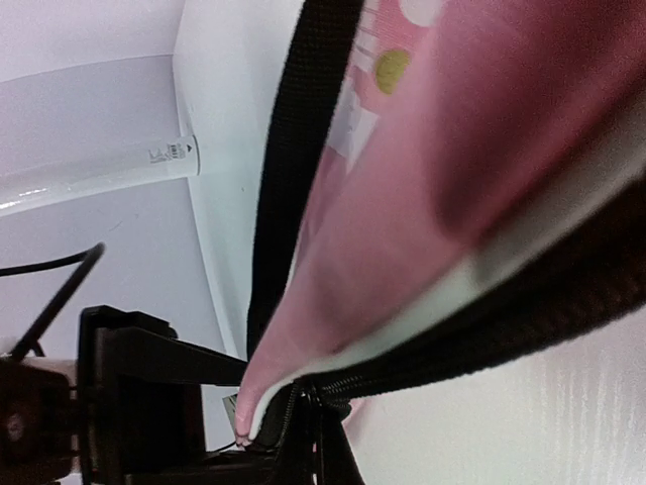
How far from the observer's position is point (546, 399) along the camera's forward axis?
0.316 feet

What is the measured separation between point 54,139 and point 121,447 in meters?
0.666

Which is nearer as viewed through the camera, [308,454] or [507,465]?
[308,454]

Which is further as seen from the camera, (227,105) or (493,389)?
(227,105)

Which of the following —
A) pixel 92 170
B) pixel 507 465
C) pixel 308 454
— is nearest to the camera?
pixel 308 454

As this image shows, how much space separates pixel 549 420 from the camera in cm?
9.5

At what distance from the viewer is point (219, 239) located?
47.8cm

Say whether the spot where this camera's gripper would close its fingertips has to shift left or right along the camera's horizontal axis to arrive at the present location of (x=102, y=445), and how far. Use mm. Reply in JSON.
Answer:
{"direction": "left", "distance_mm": 79}

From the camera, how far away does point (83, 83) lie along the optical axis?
21.64 inches

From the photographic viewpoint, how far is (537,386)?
99 mm

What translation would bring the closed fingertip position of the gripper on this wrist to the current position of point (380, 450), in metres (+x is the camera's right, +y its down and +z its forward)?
(0.045, 0.089, 0.113)

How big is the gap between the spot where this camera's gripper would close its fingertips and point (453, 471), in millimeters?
110

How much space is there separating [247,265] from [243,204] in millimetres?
71

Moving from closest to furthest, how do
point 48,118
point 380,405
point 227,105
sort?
point 380,405
point 227,105
point 48,118

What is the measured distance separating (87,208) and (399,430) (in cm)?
62.9

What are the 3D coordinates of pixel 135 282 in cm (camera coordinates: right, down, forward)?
(-33.7, 7.3, 58.8)

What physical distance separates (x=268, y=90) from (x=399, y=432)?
0.250 m

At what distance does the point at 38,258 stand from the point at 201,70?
44.9 centimetres

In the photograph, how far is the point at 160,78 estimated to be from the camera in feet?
2.068

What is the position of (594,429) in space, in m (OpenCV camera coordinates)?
(0.093, 0.063, 0.078)

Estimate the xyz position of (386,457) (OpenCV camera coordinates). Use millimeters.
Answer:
(47, 144, 200)

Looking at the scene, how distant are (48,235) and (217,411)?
0.486 m

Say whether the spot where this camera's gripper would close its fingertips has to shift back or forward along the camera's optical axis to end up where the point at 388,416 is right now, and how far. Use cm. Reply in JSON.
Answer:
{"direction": "forward", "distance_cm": 9.6}

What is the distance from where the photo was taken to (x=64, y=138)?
0.532 metres

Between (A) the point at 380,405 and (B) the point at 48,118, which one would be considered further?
(B) the point at 48,118

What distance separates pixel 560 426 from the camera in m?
0.091

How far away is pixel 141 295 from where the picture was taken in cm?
59.2
